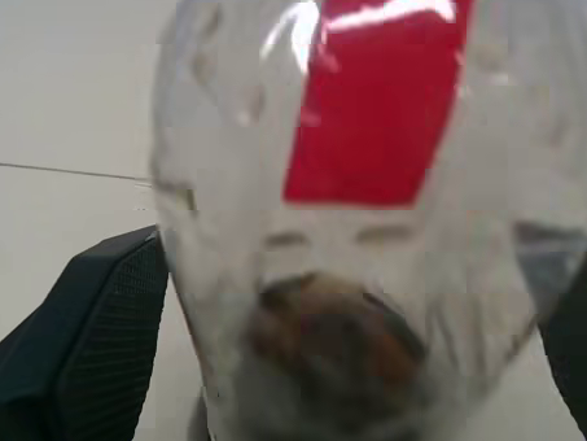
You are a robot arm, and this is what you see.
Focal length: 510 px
Looking through the camera, the surface at (x=20, y=363) is about 61 mm away.
Between the surface at (x=14, y=336) and the surface at (x=21, y=175), the lens is nearest to the surface at (x=14, y=336).
The distance from the camera to the surface at (x=40, y=321) is 66 mm.
The surface at (x=14, y=336) lies at a distance from the surface at (x=66, y=283) of about 10 mm.
The direct distance between the surface at (x=21, y=175) and the surface at (x=33, y=354) works out to 173 mm.
The camera is separated from the surface at (x=33, y=354) by 62 mm.
The estimated distance from the surface at (x=40, y=321) to the surface at (x=115, y=274) is 12 mm.
